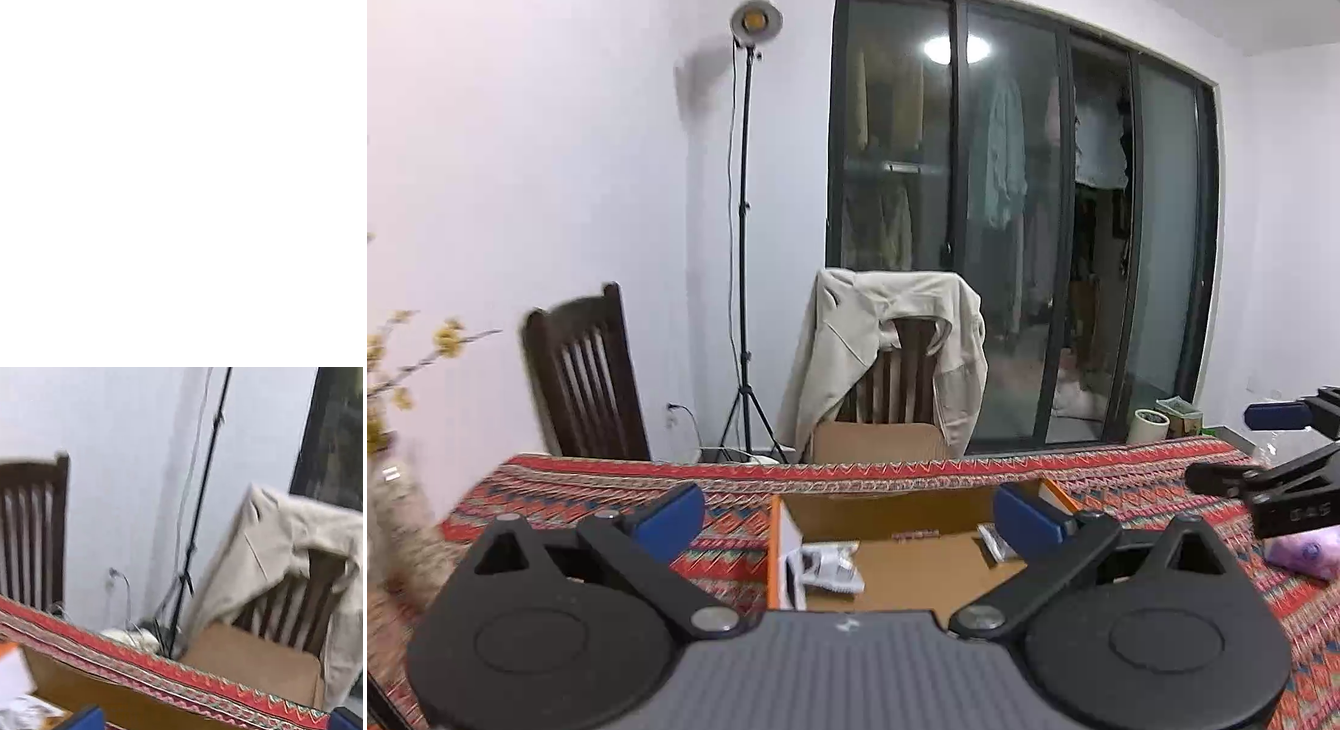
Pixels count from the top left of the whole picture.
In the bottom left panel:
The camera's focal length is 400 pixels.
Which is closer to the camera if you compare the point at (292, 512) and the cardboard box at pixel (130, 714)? The cardboard box at pixel (130, 714)
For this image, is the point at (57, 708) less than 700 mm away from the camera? Yep
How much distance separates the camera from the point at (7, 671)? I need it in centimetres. About 42.0 cm
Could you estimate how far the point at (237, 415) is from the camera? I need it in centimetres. About 168.7 cm
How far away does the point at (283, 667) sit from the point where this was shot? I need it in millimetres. About 1040 mm
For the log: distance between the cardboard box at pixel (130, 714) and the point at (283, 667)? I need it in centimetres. About 73.4 cm
